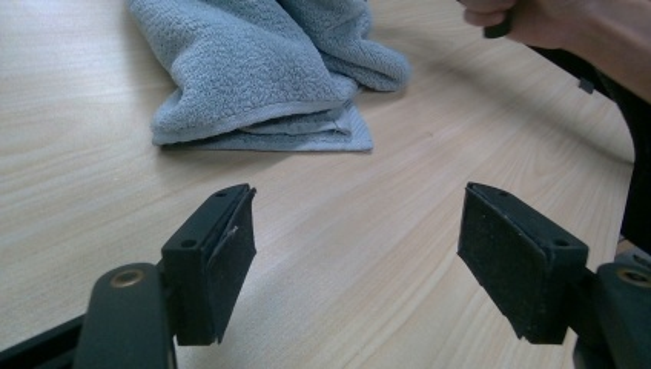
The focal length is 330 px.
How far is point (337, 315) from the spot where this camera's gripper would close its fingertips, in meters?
0.065

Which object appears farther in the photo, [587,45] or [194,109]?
[587,45]

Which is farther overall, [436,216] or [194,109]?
[436,216]

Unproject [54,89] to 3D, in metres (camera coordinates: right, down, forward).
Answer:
(-0.146, -0.051, 0.178)

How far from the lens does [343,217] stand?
18.9cm

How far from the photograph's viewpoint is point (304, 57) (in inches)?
7.70

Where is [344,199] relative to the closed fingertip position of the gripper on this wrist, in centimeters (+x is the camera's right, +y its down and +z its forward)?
(0.2, 0.1, 8.5)

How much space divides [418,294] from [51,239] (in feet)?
0.549

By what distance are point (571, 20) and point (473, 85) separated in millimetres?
101

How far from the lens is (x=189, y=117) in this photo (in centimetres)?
16.1

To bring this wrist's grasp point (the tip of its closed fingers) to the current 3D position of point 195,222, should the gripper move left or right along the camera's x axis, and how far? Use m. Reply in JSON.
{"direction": "left", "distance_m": 0.040}

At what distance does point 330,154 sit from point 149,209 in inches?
4.37

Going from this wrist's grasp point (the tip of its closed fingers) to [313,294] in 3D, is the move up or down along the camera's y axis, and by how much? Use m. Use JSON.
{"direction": "down", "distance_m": 0.043}

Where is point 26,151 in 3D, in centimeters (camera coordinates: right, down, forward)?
(-13.7, -1.5, 15.2)

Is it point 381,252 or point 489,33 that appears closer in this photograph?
point 381,252

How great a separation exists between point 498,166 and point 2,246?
12.17 inches

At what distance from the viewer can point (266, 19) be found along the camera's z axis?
0.202 metres

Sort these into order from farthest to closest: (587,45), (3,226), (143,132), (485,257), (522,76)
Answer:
(522,76)
(587,45)
(143,132)
(3,226)
(485,257)

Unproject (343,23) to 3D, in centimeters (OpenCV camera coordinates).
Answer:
(1.2, -11.3, 23.3)

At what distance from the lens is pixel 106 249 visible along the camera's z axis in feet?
0.450

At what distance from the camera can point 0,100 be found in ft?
0.537

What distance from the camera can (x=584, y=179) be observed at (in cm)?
31.2

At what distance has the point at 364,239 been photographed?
0.605ft

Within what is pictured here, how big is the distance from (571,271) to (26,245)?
17.7cm

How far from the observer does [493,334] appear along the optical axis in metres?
0.172

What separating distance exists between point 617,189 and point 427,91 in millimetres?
207

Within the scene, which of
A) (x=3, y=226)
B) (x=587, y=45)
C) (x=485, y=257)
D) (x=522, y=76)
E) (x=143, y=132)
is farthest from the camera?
(x=522, y=76)
